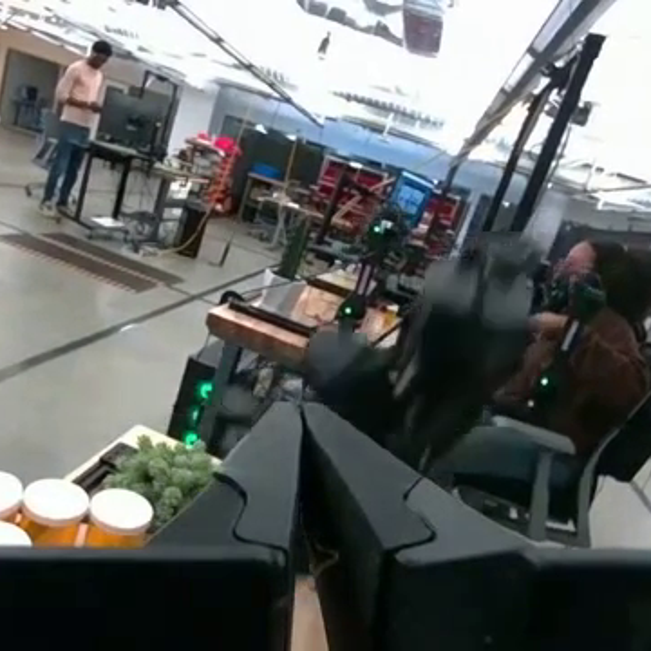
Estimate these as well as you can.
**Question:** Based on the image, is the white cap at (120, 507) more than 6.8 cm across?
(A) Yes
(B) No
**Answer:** (B) No

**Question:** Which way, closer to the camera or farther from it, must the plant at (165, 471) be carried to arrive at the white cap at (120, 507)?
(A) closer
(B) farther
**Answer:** (A) closer

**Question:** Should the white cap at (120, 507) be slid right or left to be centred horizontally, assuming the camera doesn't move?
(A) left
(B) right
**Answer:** (B) right

